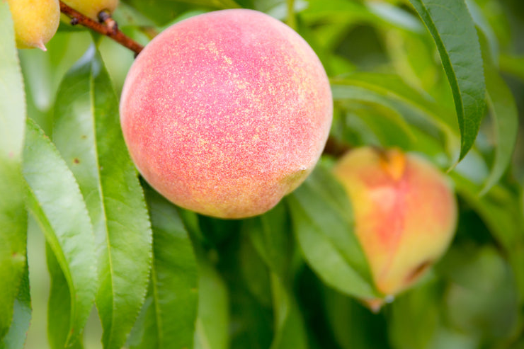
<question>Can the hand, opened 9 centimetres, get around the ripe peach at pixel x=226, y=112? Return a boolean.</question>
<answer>true</answer>
